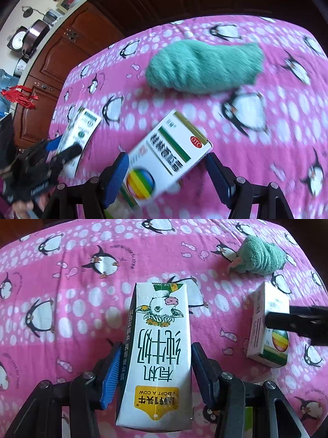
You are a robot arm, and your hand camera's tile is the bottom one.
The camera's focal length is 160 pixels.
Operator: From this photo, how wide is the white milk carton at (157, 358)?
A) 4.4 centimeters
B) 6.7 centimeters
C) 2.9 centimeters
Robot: A
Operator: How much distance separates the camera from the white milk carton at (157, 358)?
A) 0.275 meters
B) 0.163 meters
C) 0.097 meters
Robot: C
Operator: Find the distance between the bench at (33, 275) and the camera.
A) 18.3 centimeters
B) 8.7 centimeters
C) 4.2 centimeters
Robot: A
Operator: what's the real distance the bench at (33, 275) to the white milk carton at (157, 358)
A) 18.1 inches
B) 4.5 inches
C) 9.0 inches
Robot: C
